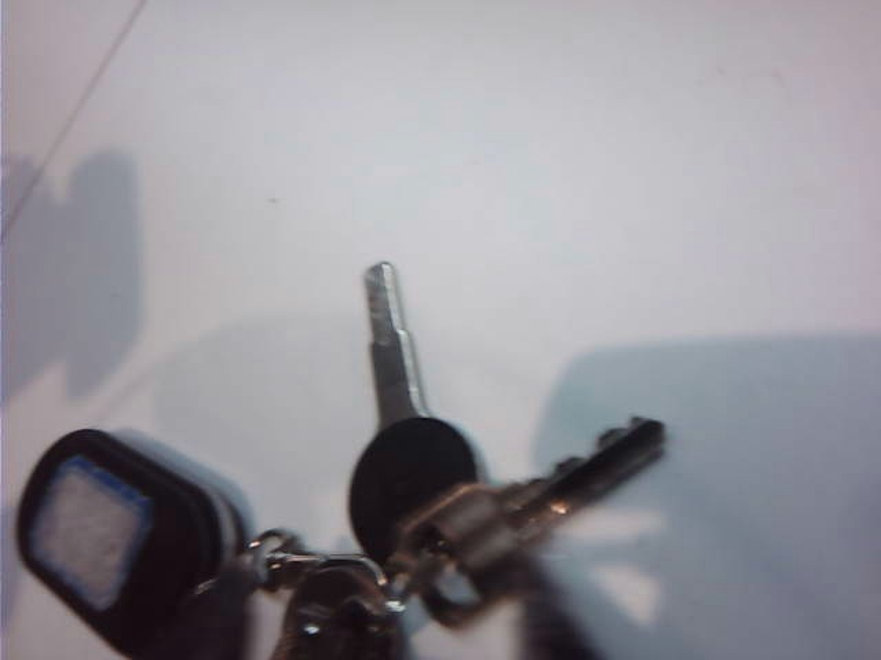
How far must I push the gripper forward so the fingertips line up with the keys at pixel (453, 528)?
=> 0.4 inches
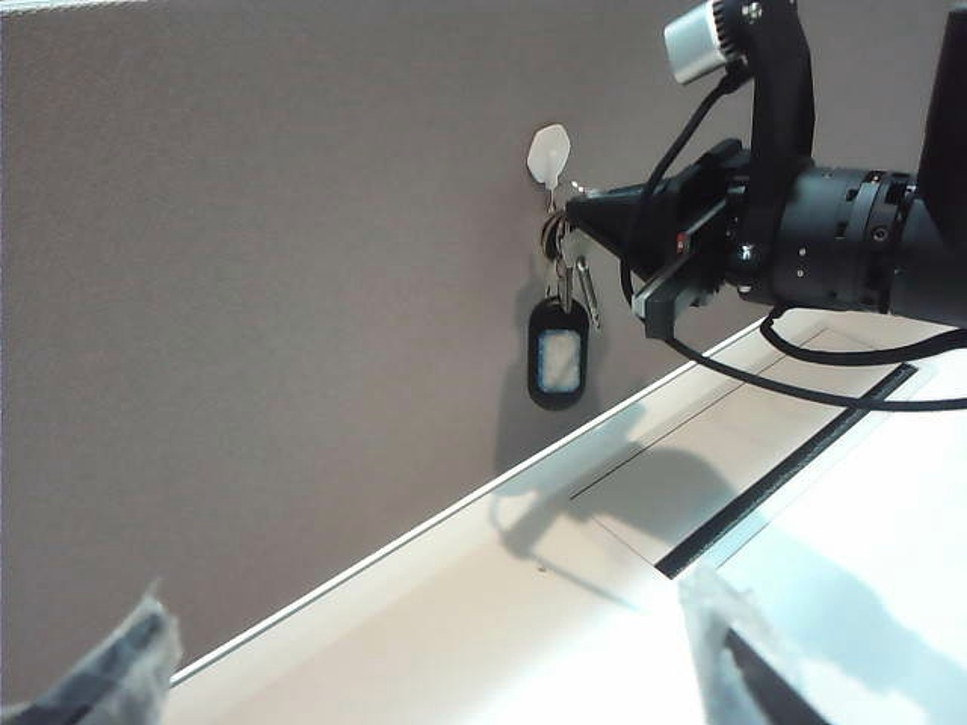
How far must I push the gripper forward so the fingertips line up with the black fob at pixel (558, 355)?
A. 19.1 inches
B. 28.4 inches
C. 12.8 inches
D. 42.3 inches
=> C
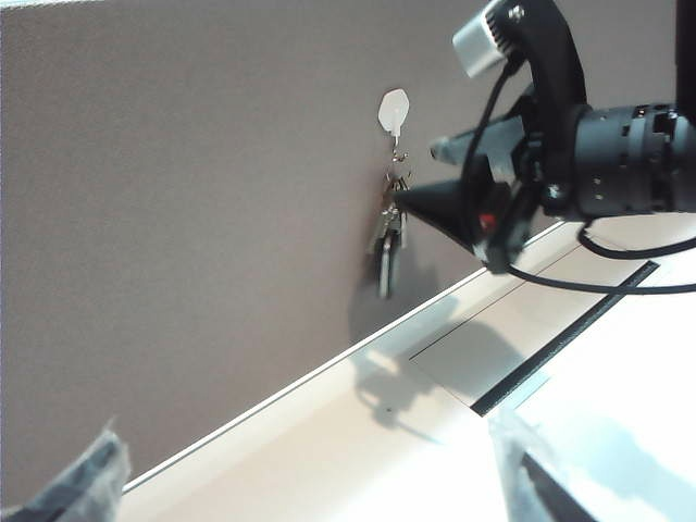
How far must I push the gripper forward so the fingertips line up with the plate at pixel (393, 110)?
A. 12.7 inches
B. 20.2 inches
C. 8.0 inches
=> A
